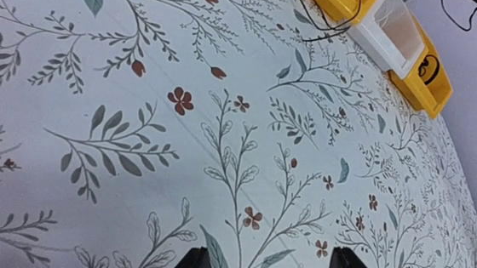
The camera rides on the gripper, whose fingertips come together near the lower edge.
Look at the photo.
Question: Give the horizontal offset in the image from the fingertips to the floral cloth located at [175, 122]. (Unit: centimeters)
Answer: 5.3 centimeters left

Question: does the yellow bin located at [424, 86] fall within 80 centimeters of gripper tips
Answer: yes

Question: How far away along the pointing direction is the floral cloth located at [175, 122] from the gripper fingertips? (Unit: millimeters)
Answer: 74 millimeters

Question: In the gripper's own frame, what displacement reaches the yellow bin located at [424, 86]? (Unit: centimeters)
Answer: 25.1 centimeters right / 5.5 centimeters down / 34.5 centimeters forward

